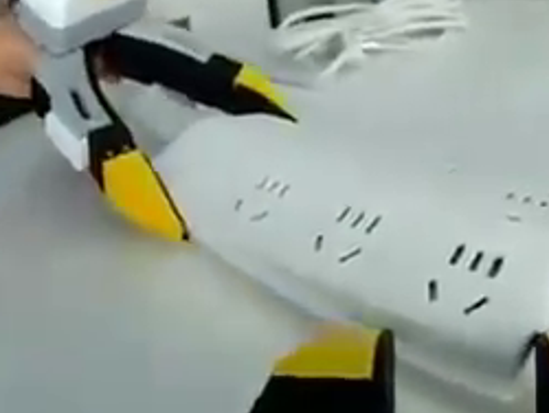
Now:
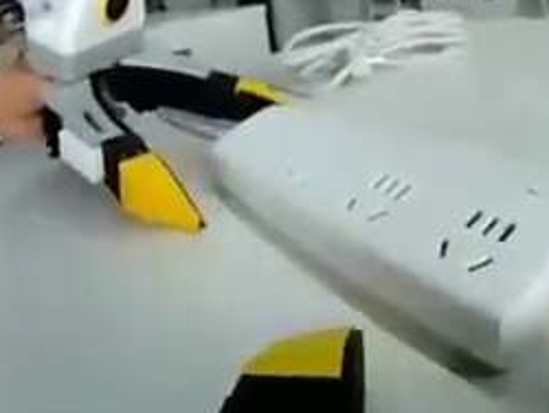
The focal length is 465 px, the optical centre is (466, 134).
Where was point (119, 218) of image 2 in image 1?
[105, 217]
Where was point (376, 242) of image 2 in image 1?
[355, 280]
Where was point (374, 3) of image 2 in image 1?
out of view
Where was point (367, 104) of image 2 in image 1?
[361, 94]
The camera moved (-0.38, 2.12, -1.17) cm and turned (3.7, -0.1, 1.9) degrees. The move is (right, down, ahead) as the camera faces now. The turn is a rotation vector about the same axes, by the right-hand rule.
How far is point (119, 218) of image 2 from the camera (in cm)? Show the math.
Match in image 1: (105, 217)
Lens distortion: too large to triangulate
Depth ~ 20.5 cm
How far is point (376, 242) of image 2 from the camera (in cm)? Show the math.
Match in image 1: (355, 280)
Lens distortion: too large to triangulate
Depth ~ 15.1 cm
